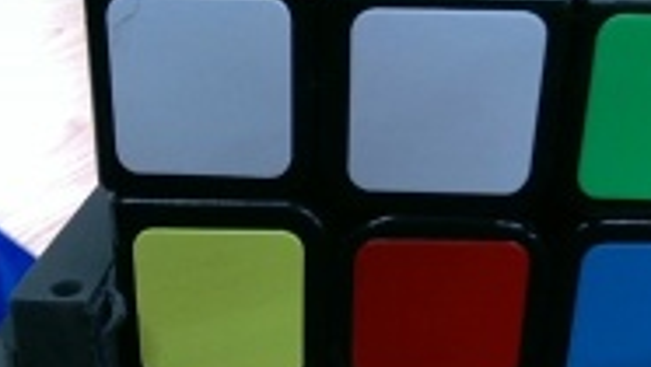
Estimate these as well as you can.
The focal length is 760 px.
Input: Estimate the camera's range to the spot at pixel column 316, row 197. In millimeters, please.
Output: 73
Input: Along the viewing direction, how far away is the spot at pixel column 131, row 26? In millimeters, please.
Output: 69
Input: Checking: how far is the spot at pixel column 316, row 197 from the spot at pixel column 131, row 26? In millimeters, please.
Output: 23
Input: please estimate depth for the spot at pixel column 435, row 295
In millimeters, please.
Output: 75
Input: Camera-to-spot at pixel column 554, row 186 range? In millimeters, please.
Output: 71
Input: Does the spot at pixel column 509, row 180 sit beyond the 200 mm mark from the camera?
Output: no
Input: From where this photo was taken, how far away is the spot at pixel column 229, row 200? In millimeters, please.
Output: 74
